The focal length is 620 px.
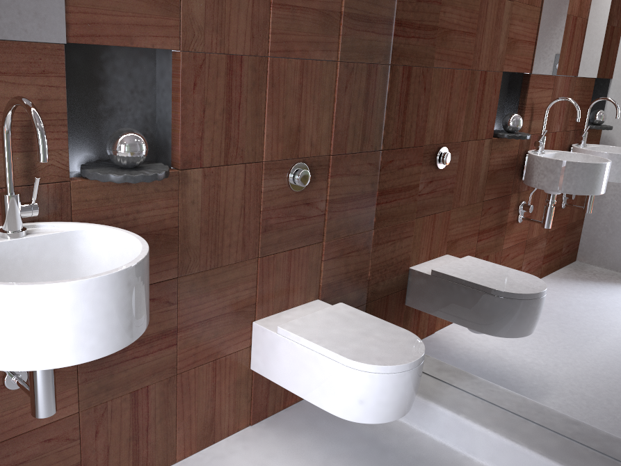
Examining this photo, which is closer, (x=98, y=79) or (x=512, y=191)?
(x=98, y=79)

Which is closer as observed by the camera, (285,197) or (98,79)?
(98,79)

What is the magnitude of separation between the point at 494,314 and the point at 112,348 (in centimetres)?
140

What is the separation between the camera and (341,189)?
2.24m

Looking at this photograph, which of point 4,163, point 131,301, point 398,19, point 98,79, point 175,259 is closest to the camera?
point 131,301

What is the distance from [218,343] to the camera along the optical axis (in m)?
1.99

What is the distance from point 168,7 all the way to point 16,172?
56 cm

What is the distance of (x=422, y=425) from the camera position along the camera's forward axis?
2.24 meters

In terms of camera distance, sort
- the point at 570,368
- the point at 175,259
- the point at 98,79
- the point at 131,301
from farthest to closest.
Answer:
the point at 570,368
the point at 175,259
the point at 98,79
the point at 131,301

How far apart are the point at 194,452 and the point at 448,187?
1255 mm

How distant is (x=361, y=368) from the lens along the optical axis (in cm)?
180

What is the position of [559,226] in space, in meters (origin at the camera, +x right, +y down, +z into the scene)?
(0.79, -0.02, 1.95)

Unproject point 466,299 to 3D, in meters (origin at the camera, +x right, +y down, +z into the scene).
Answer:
(0.56, 0.24, 2.22)

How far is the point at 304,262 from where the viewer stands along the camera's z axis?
7.22 ft

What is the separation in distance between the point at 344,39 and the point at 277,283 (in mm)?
854

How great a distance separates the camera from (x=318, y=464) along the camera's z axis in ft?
6.63

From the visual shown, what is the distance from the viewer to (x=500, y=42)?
1.99m

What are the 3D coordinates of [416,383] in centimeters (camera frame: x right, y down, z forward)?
(32, 46, 187)

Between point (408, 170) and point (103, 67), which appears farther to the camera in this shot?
point (408, 170)

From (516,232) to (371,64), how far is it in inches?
30.5

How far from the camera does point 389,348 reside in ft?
6.22

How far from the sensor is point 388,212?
7.86 ft

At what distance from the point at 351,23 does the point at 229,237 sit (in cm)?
83
